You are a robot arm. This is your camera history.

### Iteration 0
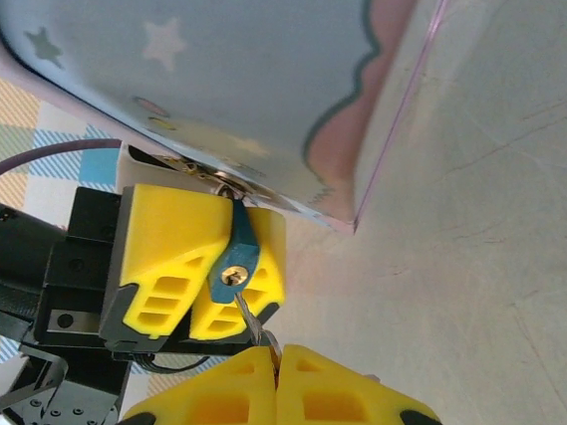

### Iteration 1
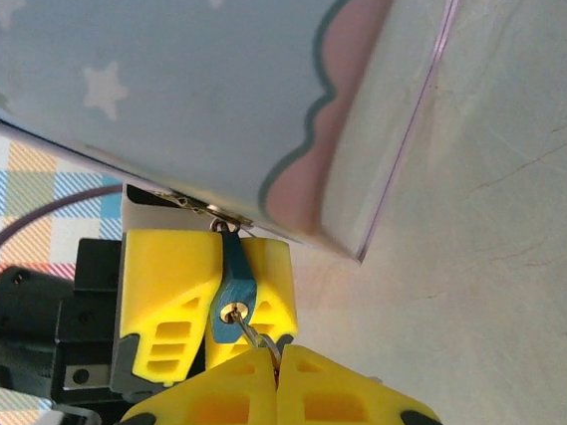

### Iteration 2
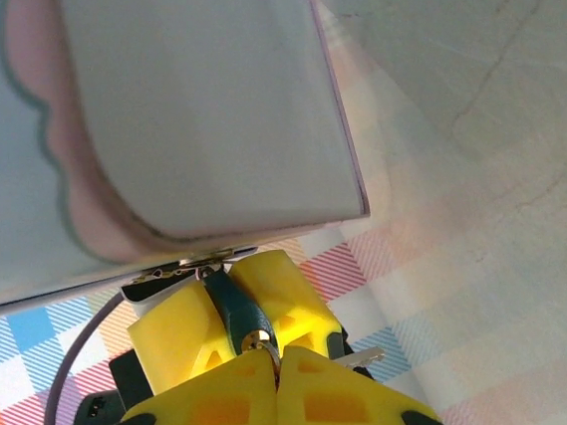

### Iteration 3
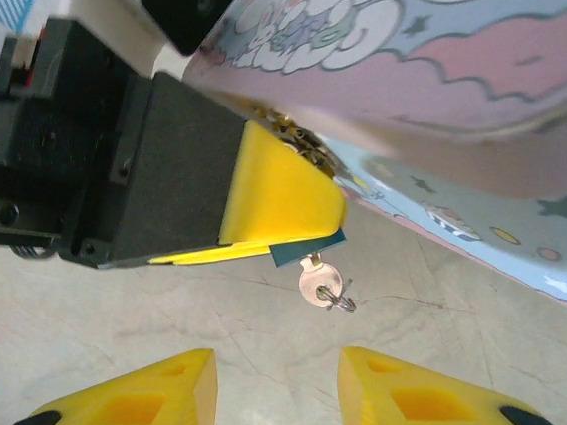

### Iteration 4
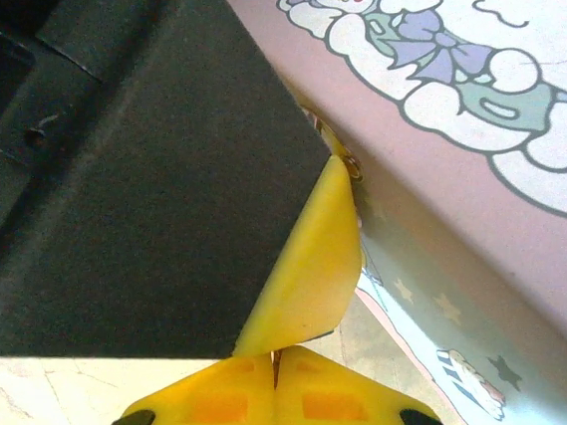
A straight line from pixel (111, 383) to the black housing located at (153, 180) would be 138 millimeters long.
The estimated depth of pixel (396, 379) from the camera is 158 millimeters.
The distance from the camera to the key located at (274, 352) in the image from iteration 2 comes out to 88 millimeters.
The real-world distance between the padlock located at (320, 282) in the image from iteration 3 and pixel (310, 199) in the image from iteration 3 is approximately 30 millimeters.
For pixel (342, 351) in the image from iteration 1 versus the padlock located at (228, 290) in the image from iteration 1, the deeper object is pixel (342, 351) in the image from iteration 1.
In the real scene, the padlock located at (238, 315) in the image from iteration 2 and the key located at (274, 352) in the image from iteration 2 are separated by 16 millimeters, point to point.
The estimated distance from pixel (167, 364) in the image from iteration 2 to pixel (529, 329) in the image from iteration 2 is 131 millimeters.
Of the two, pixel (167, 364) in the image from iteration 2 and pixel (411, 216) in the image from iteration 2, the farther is pixel (411, 216) in the image from iteration 2.
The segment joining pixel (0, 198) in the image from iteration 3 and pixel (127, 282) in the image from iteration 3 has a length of 203 millimeters.
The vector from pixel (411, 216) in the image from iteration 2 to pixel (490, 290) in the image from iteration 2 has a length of 69 millimeters.
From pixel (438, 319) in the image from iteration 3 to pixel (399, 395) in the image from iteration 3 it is 120 millimeters.
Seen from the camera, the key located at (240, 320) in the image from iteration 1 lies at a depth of 113 millimeters.
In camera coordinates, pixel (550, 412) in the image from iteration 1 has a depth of 134 millimeters.
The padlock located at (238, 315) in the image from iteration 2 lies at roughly 99 millimeters from the camera.
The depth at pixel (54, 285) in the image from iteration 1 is 226 millimeters.
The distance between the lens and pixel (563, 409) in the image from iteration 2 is 153 millimeters.
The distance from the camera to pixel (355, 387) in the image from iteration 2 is 71 millimeters.
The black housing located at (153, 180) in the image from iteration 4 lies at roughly 51 millimeters from the camera.
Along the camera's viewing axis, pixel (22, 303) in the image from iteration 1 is 212 millimeters out.
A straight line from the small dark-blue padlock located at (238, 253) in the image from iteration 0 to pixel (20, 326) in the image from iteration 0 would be 196 millimeters long.
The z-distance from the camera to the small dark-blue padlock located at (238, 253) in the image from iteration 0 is 114 millimeters.
